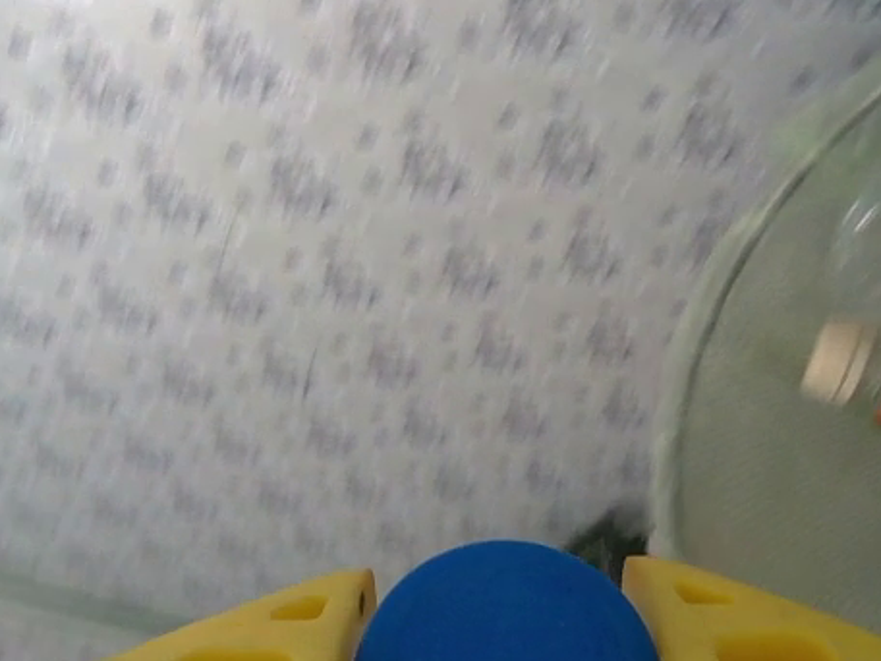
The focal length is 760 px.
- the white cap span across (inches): 0.7
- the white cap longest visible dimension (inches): 1.2
